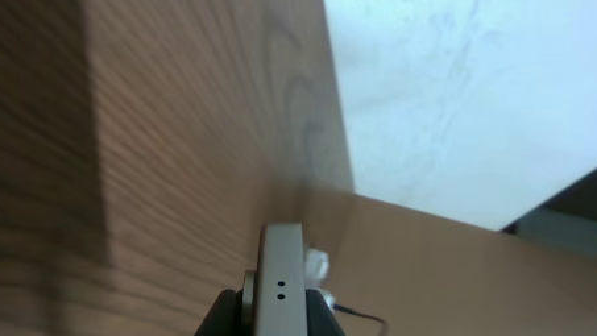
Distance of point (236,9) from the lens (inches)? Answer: Around 10.2in
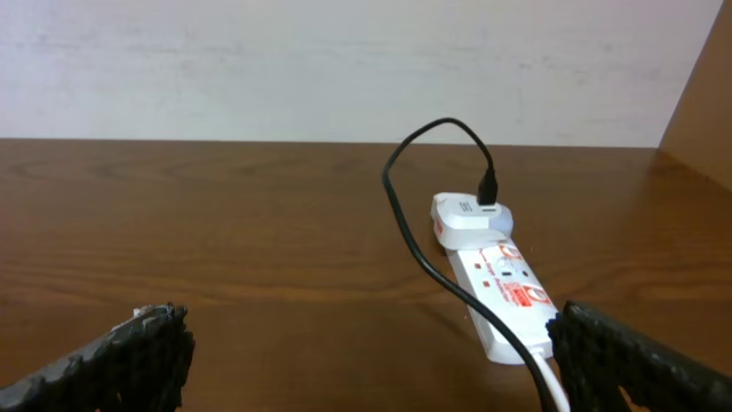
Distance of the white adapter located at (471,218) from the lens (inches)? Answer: Around 13.2in
